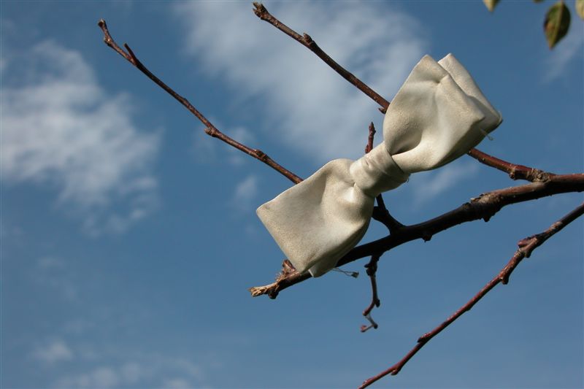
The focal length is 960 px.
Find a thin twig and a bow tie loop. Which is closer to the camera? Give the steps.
Thin twig: at (195, 111), depth ≈ 46.0 cm
Bow tie loop: at (404, 152), depth ≈ 37.4 cm
Depths: 37.4 < 46.0
Answer: bow tie loop
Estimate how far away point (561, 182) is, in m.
0.392
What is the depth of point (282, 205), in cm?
39.4
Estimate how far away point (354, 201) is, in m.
0.389
